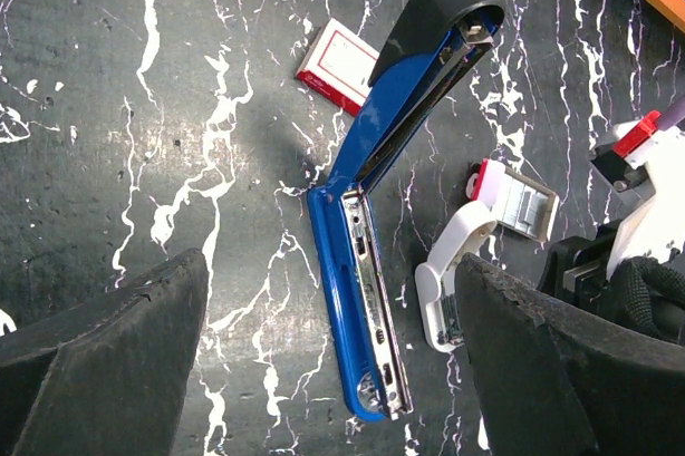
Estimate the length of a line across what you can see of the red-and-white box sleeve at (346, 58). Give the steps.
Actual size ≈ 4.1 cm
Edges: (322, 95), (360, 39)
Apparent size = √((360 − 322)² + (95 − 39)²) = 68 px
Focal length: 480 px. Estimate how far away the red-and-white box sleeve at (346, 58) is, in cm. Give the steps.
Depth = focal length × actual size / apparent size = 480 × 4.1 / 68 = 28.9 cm
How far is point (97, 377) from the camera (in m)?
0.082
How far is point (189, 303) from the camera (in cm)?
13.0
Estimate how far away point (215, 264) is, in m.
0.272
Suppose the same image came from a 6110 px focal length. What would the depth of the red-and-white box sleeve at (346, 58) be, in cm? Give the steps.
Depth = focal length × actual size / apparent size = 6110 × 4.1 / 68 = 368.4 cm
